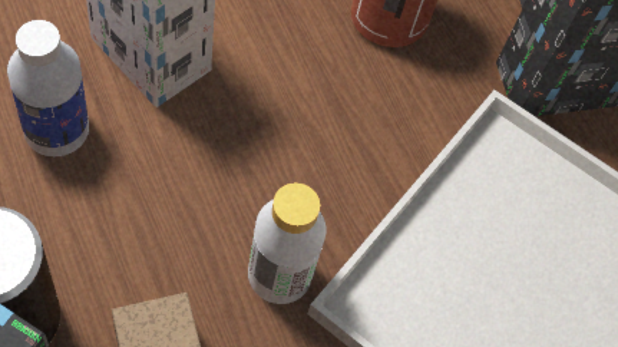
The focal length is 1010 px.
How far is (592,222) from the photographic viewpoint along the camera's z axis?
2.622 ft

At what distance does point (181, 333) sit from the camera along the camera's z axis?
0.672 meters

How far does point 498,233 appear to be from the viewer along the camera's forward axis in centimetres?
78.6

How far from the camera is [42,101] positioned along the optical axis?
700mm

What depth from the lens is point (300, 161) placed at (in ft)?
2.617

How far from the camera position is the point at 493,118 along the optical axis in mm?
833

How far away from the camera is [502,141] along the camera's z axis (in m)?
0.824

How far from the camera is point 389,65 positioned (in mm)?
849
